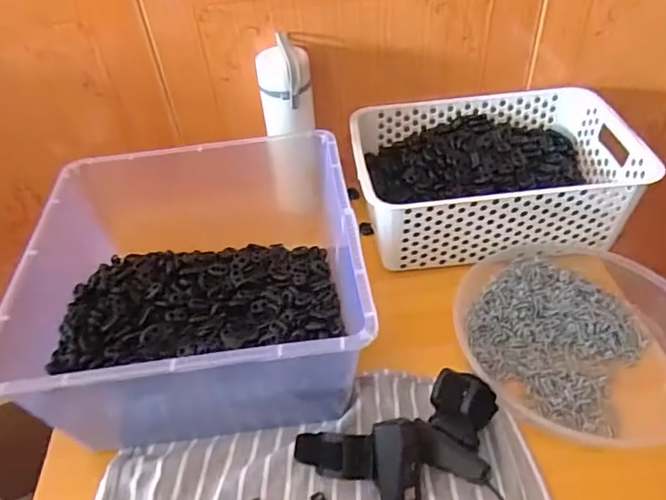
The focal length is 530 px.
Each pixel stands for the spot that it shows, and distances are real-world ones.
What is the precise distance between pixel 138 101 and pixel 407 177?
0.346 metres

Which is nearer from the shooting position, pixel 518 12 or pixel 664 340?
pixel 664 340

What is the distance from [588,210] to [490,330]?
168 mm

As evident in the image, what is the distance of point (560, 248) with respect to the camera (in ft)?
2.014

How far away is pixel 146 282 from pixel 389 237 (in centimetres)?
26.2

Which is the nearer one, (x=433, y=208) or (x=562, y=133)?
(x=433, y=208)

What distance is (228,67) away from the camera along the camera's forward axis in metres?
0.628

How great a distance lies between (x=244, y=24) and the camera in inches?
23.54

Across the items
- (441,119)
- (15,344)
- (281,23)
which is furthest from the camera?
(441,119)

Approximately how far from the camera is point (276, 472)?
1.484 feet

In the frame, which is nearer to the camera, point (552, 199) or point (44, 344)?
point (44, 344)

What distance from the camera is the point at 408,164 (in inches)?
26.41

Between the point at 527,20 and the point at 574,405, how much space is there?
1.438ft

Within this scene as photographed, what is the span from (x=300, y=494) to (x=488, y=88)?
0.529 meters

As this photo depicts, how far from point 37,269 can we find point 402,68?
475 millimetres

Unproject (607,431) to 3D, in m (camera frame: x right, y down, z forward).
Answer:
(0.237, 0.157, 0.463)

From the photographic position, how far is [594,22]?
644 millimetres

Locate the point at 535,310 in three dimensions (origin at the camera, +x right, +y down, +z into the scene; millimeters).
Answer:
(210, 63, 554)

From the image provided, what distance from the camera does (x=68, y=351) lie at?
1.528 feet

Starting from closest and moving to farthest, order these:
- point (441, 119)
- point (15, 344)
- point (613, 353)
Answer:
point (15, 344)
point (613, 353)
point (441, 119)

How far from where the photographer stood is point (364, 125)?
27.11 inches

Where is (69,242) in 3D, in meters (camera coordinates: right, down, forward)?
(-0.270, -0.007, 0.532)

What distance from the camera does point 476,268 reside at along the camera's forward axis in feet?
1.863
